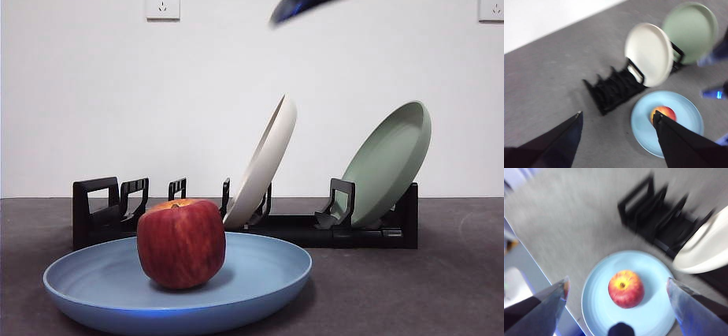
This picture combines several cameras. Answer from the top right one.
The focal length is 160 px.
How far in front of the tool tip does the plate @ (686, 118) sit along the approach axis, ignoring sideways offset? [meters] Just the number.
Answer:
0.300
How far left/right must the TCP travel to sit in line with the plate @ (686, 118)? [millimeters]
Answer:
204 right
